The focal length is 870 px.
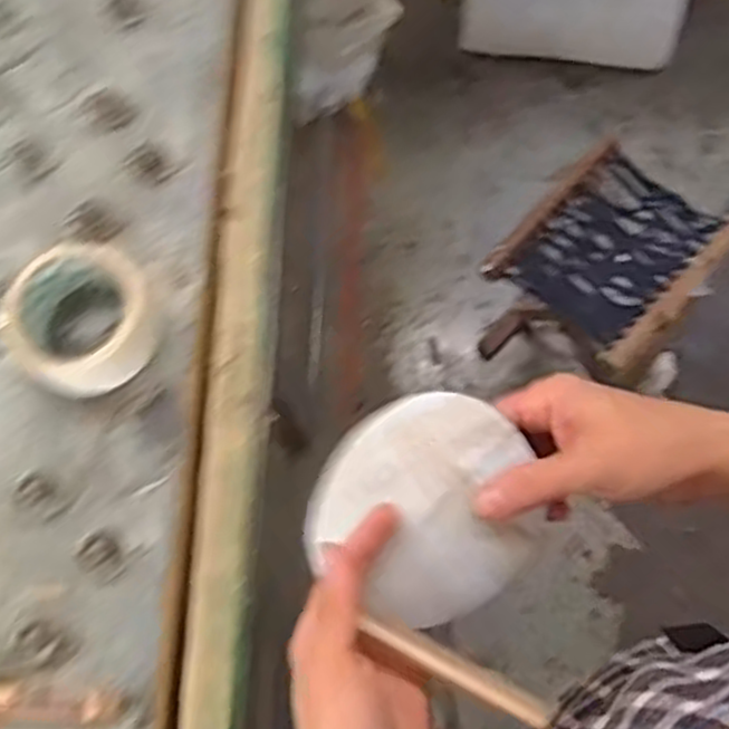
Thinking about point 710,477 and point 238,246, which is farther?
point 238,246

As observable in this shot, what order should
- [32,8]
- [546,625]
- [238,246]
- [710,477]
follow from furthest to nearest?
[546,625] → [32,8] → [238,246] → [710,477]

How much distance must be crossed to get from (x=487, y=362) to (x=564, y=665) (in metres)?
0.510

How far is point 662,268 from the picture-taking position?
47.43 inches

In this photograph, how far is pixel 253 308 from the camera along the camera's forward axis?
622mm

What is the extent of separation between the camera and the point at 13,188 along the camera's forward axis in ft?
2.144

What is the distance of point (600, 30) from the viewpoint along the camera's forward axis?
1.686 meters

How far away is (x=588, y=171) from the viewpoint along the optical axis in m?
1.255

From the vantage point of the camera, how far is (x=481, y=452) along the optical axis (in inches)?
16.43

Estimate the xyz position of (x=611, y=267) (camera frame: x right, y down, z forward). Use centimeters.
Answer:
(34.8, -13.7, 121.3)

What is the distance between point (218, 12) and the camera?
69.9 cm

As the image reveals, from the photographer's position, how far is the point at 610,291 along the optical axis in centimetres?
120.4

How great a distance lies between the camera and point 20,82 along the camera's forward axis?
2.252 ft

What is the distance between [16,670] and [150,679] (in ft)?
0.268

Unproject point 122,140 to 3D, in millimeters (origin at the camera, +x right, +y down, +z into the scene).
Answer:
(-185, -172, 661)

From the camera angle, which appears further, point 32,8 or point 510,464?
point 32,8

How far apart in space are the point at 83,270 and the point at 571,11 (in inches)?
53.91

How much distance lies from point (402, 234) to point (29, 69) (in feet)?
3.117

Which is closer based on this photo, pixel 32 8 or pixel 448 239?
pixel 32 8

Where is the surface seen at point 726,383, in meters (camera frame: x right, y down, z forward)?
(0.579, 0.030, 1.377)

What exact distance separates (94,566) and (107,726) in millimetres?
92

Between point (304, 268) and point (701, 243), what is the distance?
1.840 feet

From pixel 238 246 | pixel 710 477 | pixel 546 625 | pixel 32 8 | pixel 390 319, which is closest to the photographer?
pixel 710 477
